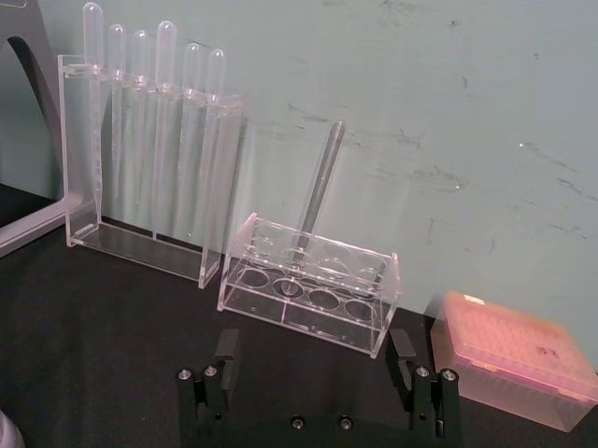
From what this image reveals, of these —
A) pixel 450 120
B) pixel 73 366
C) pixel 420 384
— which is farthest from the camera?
pixel 450 120

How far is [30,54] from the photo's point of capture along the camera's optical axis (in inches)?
12.62

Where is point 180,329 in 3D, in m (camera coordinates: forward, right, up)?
(0.316, -0.100, -0.091)

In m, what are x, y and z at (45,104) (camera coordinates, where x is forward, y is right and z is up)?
(0.358, -0.247, 0.118)

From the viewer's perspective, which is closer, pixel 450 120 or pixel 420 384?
pixel 420 384

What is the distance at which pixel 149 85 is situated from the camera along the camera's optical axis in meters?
0.32

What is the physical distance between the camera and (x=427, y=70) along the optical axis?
0.32 m

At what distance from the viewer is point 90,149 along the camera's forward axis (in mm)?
367

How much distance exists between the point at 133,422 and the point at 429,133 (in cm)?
32.8

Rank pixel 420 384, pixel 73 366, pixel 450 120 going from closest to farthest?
pixel 420 384, pixel 73 366, pixel 450 120

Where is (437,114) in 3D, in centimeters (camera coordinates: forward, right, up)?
(33.0, 12.7, 9.9)

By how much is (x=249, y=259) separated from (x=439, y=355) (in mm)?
213

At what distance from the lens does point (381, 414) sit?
288mm

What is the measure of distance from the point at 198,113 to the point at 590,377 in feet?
1.39

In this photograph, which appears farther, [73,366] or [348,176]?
[348,176]

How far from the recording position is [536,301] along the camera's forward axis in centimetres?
38.1

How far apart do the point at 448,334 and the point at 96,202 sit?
15.05 inches

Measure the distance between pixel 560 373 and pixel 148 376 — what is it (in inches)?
12.77

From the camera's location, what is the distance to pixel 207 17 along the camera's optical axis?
0.34 metres

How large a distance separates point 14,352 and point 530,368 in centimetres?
39.5

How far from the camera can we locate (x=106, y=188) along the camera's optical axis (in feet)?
1.42

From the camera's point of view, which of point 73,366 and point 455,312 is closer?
point 73,366

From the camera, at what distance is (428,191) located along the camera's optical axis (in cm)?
36.0
